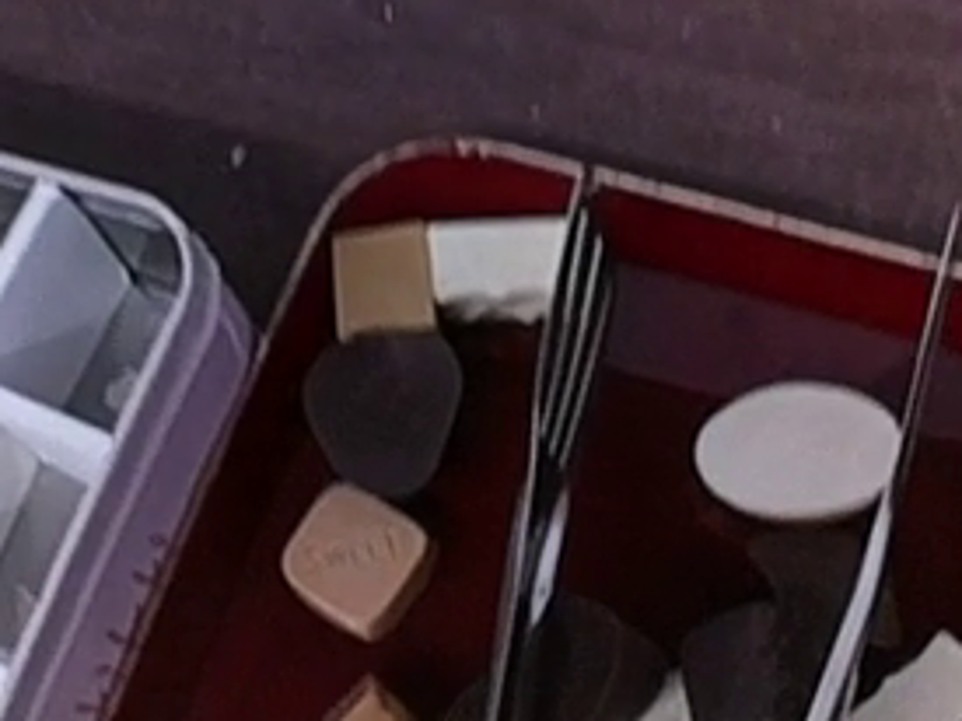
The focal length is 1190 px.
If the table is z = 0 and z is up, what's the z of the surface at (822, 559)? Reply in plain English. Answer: It's 0.6 inches up.
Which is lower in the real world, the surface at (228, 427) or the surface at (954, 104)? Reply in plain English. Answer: It's the surface at (954, 104).
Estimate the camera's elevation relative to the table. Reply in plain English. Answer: The camera is at 9.3 inches.
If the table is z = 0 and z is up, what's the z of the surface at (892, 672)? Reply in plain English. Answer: It's 0.7 inches up.
